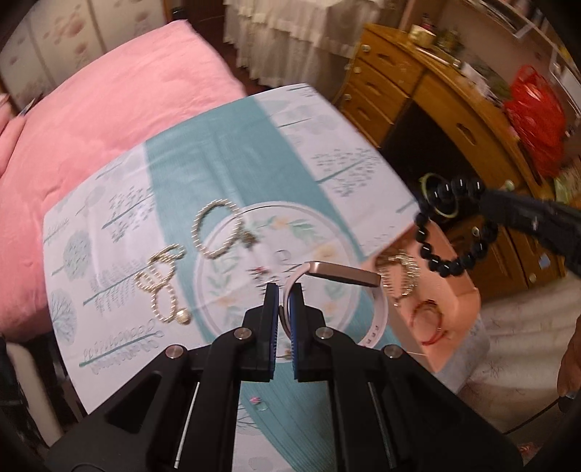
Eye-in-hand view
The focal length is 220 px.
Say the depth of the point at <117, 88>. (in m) 0.618 meters.
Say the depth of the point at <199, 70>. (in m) 0.634 meters.
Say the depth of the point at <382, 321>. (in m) 0.122 meters.
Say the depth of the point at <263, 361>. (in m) 0.070 meters.
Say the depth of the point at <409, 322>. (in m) 0.250 meters.
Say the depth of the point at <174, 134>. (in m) 0.347 meters.
